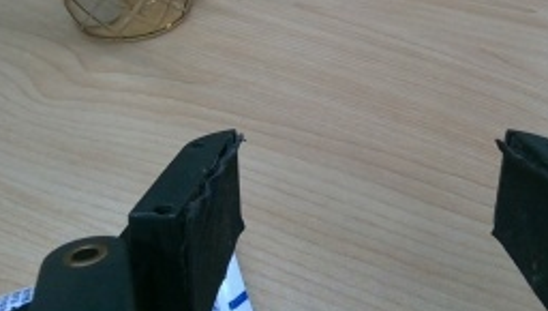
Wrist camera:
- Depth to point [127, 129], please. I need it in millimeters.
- 225 mm
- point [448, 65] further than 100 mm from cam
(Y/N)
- Y
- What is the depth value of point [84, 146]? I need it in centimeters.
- 22.0 cm
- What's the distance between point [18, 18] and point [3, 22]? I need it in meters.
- 0.008 m
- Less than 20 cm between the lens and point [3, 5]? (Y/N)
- N
